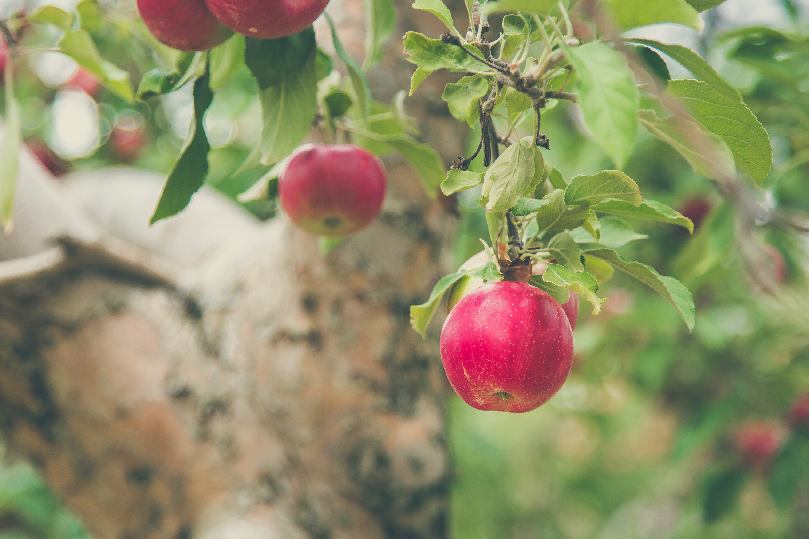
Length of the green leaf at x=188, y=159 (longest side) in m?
About 0.094 m.
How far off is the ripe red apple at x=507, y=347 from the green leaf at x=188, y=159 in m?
About 0.234 m.
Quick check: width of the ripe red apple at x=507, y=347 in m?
About 0.070 m.
